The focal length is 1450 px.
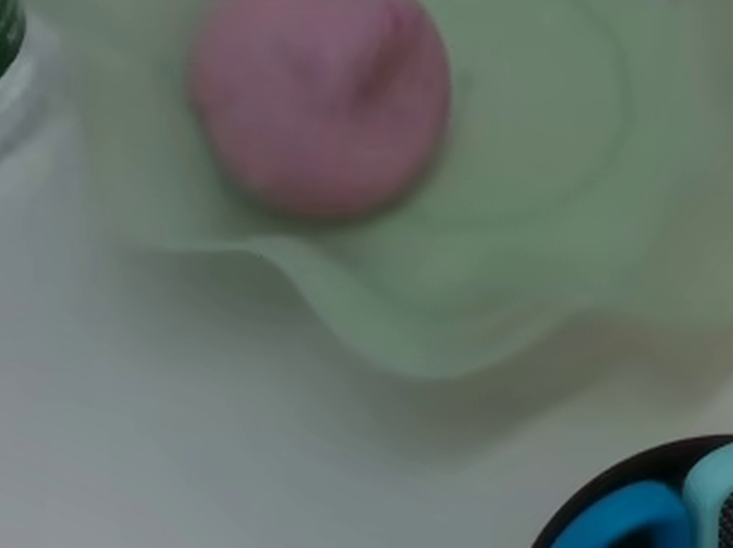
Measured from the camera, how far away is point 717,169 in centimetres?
36.6

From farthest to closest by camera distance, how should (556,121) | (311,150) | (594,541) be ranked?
(556,121)
(311,150)
(594,541)

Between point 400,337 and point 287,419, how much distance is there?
0.046 m

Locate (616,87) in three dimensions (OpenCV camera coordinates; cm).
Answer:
(6.9, -5.1, 39.5)

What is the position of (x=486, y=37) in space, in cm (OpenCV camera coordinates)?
(3.4, -6.6, 40.4)

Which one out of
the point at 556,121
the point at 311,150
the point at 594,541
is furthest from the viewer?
the point at 556,121

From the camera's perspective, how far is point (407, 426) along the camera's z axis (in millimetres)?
349

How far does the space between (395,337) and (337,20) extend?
0.080 metres

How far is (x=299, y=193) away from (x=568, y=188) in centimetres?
7.4

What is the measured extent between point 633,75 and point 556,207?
0.048m

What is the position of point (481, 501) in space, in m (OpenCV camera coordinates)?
(0.027, 0.053, 0.340)

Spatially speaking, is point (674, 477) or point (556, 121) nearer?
point (674, 477)

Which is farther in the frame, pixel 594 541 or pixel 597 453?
pixel 597 453

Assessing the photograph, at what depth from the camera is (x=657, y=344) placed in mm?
360

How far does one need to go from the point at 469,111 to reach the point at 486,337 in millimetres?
97

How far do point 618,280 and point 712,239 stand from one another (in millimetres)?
25

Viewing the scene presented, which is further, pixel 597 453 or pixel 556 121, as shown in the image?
pixel 556 121

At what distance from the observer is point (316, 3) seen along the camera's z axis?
0.347m

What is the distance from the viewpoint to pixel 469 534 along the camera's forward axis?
336mm

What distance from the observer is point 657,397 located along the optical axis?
353mm

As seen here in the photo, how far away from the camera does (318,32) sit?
342mm

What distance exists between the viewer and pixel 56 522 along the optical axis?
1.113 feet

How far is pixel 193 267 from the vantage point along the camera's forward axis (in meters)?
0.372
